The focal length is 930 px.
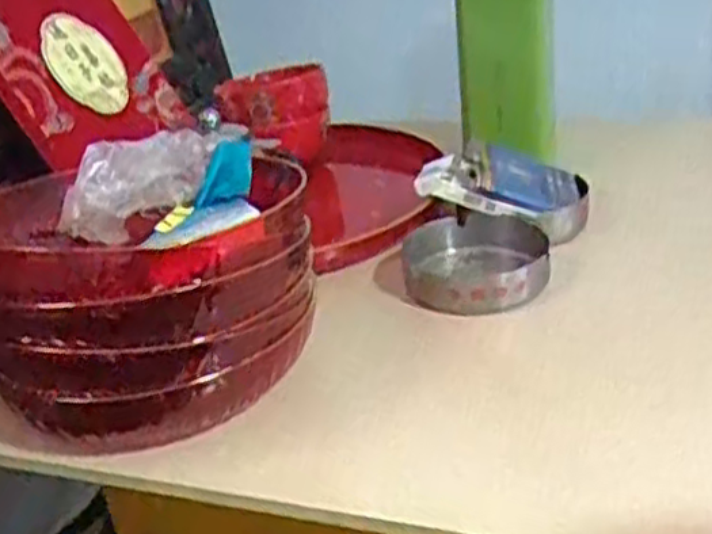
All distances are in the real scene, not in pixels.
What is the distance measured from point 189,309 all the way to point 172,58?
59.6cm

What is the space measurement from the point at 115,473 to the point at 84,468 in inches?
0.74

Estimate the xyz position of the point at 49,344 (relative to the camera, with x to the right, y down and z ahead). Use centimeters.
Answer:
(-15.5, 4.0, 46.6)

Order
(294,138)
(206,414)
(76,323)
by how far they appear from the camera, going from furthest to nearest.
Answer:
(294,138) > (206,414) > (76,323)

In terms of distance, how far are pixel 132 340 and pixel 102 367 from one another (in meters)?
0.02

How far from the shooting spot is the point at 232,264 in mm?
477

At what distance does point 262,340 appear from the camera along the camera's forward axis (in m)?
0.50

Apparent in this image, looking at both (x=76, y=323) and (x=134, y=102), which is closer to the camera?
(x=76, y=323)

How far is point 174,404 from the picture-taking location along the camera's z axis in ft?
1.61

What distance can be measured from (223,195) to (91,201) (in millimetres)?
83

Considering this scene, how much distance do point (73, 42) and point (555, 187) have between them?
0.41 metres

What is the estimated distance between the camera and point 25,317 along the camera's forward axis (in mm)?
465

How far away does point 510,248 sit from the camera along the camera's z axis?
27.07 inches

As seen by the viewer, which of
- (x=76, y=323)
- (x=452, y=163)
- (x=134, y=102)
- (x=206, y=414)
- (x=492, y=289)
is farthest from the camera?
(x=134, y=102)

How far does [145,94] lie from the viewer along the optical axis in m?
0.83

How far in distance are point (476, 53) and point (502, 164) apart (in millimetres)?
106

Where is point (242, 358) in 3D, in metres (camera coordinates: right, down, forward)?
(-0.061, 0.049, 0.498)

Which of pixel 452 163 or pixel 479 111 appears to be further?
pixel 479 111

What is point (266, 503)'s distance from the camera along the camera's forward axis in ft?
1.54

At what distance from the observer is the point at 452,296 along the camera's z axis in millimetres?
604

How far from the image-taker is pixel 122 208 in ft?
1.77

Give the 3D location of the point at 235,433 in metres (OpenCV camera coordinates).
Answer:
(-0.066, 0.091, 0.511)

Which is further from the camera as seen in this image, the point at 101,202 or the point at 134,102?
the point at 134,102
